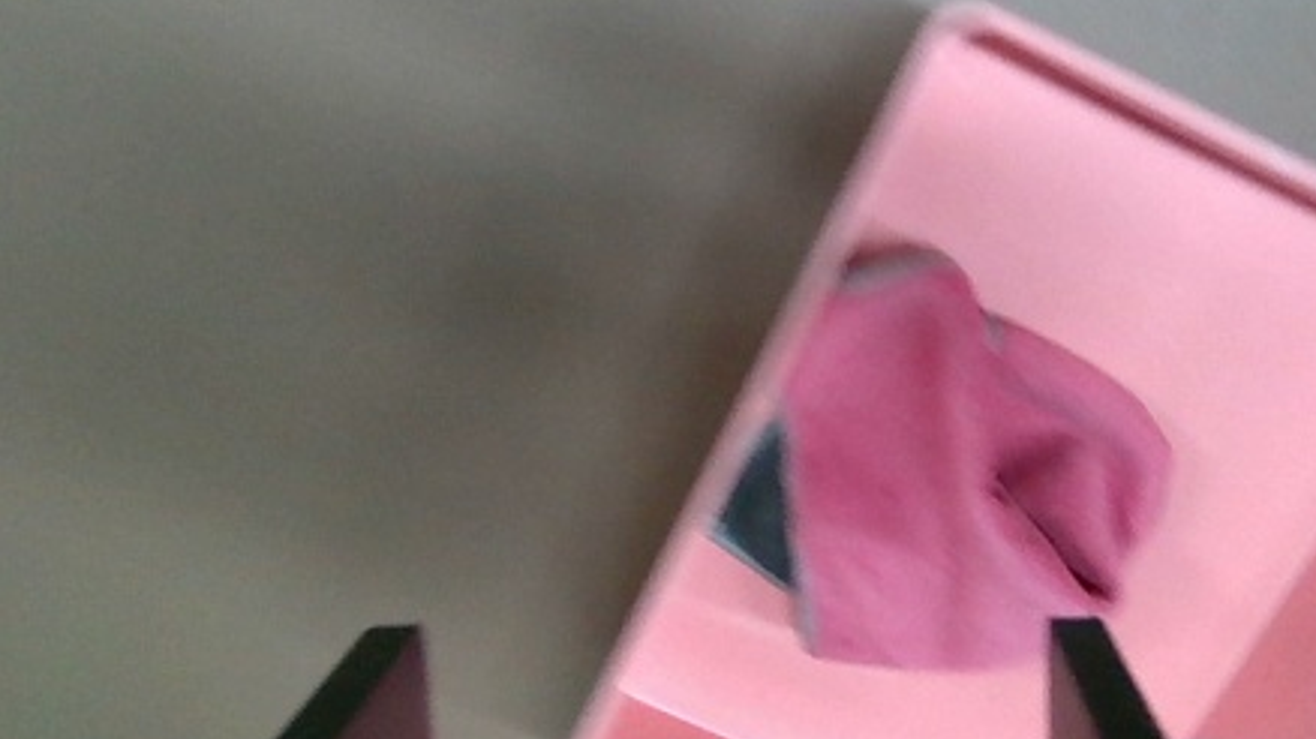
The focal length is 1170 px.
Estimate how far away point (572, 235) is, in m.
0.425
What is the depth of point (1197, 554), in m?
0.446
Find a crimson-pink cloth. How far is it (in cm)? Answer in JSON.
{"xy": [974, 476], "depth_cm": 38.2}
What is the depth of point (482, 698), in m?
0.474
